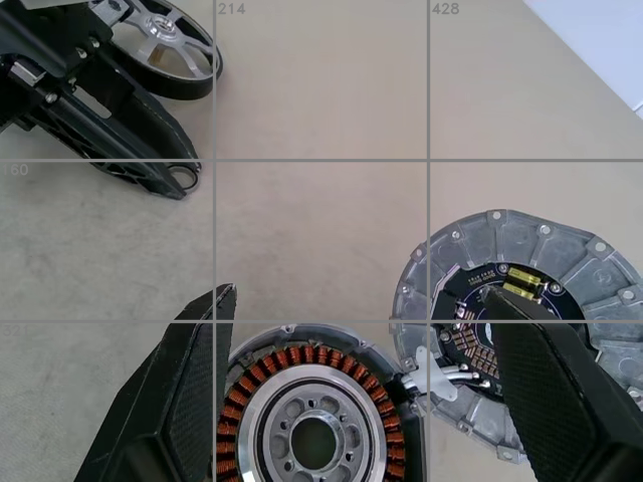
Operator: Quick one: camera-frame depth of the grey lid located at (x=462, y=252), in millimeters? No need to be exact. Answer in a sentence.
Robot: The distance from the camera to the grey lid located at (x=462, y=252) comes out to 139 mm.
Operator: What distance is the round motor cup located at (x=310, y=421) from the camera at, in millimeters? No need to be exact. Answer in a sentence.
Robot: The depth at the round motor cup located at (x=310, y=421) is 142 mm.
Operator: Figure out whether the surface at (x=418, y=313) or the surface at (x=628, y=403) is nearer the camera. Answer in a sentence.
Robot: From the camera's viewpoint, the closer of the surface at (x=628, y=403) and the surface at (x=418, y=313) is the surface at (x=628, y=403).
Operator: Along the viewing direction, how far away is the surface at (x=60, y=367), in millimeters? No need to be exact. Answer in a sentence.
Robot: The range from the camera to the surface at (x=60, y=367) is 144 mm.
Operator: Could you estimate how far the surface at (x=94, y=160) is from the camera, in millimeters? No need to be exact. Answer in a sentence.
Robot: The surface at (x=94, y=160) sits 189 mm from the camera.
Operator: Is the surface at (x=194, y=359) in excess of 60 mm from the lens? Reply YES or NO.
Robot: YES
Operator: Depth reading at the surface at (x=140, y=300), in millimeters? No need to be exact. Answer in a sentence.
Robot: The distance from the camera to the surface at (x=140, y=300) comes out to 169 mm.
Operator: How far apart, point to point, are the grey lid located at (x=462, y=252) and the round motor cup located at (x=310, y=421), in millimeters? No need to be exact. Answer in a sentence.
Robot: The round motor cup located at (x=310, y=421) lies at a distance from the grey lid located at (x=462, y=252) of about 82 mm.
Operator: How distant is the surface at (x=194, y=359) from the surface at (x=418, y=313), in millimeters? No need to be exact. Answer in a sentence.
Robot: Measured point to point, the surface at (x=418, y=313) and the surface at (x=194, y=359) are 98 mm apart.
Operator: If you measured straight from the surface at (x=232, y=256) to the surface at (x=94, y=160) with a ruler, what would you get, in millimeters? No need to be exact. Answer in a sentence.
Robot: As the crow flies, the surface at (x=232, y=256) to the surface at (x=94, y=160) is 81 mm.
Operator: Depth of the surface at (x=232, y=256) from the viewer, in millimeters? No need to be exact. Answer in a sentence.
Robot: The distance between the lens and the surface at (x=232, y=256) is 197 mm.
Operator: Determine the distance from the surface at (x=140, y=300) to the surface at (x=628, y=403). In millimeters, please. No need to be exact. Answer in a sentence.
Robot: Between the surface at (x=140, y=300) and the surface at (x=628, y=403), the distance is 165 mm.
